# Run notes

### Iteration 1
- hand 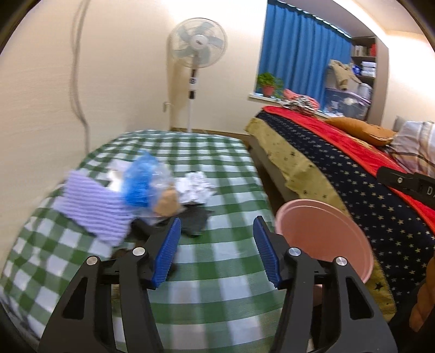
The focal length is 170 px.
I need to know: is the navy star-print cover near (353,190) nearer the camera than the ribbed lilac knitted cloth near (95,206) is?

no


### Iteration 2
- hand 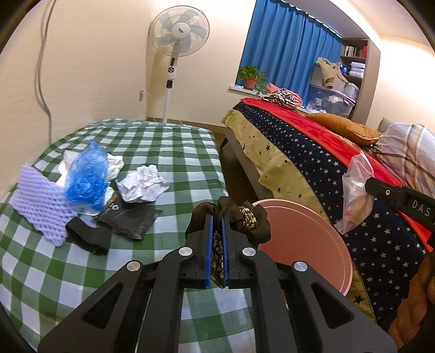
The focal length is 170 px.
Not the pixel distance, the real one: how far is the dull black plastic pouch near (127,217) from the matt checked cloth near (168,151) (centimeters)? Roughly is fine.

22

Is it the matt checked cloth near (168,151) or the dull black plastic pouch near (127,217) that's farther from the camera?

matt checked cloth

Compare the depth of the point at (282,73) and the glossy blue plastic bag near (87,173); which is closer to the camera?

glossy blue plastic bag near (87,173)

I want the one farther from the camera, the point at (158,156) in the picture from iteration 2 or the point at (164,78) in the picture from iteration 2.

point at (164,78) in the picture from iteration 2

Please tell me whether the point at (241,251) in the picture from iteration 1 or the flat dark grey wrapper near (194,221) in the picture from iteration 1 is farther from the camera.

flat dark grey wrapper near (194,221) in the picture from iteration 1

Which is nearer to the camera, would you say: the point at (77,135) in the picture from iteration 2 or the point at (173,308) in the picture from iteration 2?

point at (173,308) in the picture from iteration 2

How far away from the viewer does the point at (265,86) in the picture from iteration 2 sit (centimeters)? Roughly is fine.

186

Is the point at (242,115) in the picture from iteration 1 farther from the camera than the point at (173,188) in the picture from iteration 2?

yes

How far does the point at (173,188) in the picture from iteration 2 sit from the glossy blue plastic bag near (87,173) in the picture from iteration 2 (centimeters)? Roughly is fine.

15

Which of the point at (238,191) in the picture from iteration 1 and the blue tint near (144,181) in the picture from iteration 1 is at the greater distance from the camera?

point at (238,191) in the picture from iteration 1

